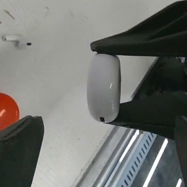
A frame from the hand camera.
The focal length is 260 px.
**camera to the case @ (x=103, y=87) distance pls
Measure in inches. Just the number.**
6.3

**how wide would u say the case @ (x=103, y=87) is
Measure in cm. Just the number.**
2.2

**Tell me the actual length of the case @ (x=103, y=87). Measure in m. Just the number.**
0.045

